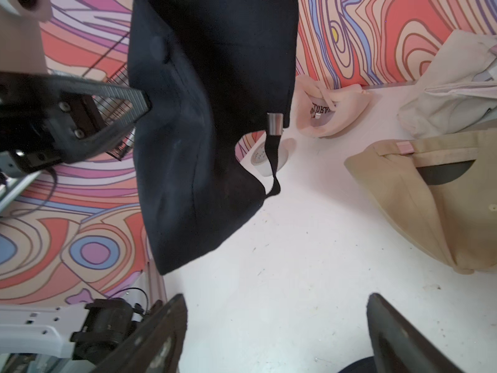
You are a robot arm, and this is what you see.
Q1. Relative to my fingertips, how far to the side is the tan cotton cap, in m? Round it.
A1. right 0.21 m

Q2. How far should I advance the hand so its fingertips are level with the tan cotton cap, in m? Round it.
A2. approx. 0.15 m

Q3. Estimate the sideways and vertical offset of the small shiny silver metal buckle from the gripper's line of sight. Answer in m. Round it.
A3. left 0.01 m, up 0.05 m

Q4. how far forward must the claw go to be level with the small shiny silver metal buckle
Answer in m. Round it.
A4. approx. 0.13 m

